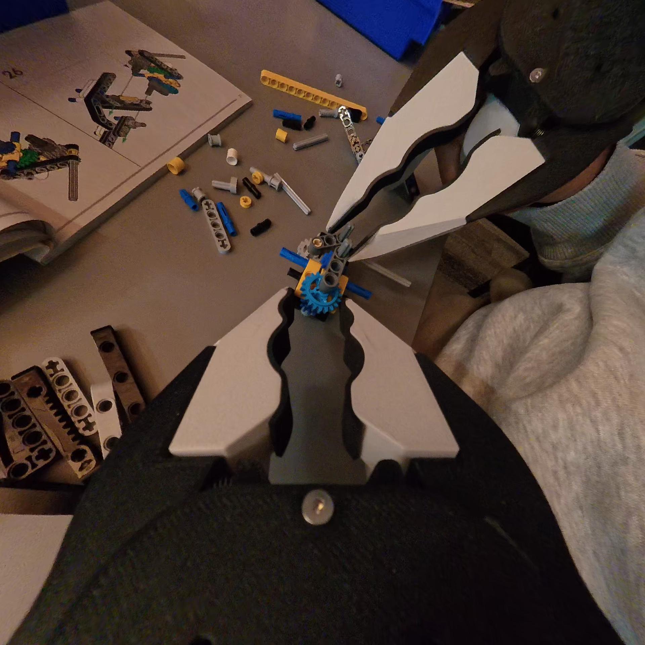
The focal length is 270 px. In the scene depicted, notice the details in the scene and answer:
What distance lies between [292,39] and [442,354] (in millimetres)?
348

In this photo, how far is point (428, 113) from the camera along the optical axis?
13.4 centimetres

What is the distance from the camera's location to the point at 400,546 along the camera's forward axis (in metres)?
0.04

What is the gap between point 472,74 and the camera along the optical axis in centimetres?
12.7

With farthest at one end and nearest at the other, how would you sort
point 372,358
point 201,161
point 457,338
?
point 457,338 → point 201,161 → point 372,358

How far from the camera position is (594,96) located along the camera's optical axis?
0.12 metres

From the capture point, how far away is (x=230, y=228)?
0.17 m

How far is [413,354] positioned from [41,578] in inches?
6.20

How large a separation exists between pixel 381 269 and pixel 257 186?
0.357 feet

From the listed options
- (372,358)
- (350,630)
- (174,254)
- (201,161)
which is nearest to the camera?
(350,630)

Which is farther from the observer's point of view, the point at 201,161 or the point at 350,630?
the point at 201,161

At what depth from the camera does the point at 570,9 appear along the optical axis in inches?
4.46

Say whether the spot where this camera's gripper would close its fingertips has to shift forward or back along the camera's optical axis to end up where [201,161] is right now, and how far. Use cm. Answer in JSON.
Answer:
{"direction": "forward", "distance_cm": 3.6}

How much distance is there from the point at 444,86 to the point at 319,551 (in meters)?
0.18

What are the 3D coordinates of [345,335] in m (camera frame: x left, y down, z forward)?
(-0.011, 0.006, 0.126)

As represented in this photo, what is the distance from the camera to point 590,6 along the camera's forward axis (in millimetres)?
112

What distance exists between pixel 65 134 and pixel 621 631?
0.33 metres

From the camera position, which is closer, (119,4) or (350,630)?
(350,630)

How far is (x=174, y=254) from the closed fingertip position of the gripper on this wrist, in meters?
0.09

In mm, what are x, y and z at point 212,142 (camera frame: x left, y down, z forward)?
(79, -129, 194)

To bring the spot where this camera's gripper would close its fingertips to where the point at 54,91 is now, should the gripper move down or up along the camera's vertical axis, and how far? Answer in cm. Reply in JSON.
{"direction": "up", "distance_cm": 12.8}

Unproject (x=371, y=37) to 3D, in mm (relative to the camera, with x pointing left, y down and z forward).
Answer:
(-59, -347, 329)

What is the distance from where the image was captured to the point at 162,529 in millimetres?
47

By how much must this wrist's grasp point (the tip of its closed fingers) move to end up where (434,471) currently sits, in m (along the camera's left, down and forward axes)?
(-0.025, 0.047, -0.093)

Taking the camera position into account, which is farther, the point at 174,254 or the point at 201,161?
the point at 201,161

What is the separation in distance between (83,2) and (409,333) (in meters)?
0.35

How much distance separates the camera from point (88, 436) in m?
0.12
